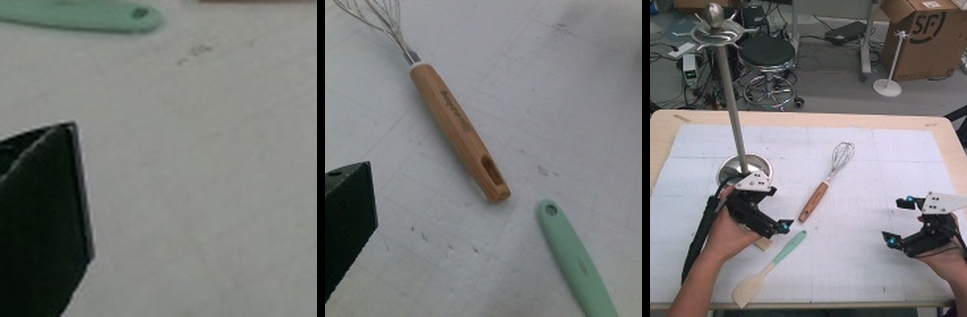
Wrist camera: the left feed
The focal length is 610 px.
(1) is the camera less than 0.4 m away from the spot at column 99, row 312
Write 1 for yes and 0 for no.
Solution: 1
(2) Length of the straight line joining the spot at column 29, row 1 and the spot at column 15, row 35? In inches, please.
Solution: about 0.7 in
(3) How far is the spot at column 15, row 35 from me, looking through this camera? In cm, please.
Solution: about 28.9 cm
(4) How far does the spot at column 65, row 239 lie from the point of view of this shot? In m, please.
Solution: about 0.093 m
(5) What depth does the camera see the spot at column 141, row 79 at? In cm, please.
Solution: about 25.2 cm
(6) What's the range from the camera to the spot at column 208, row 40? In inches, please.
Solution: about 10.2 in
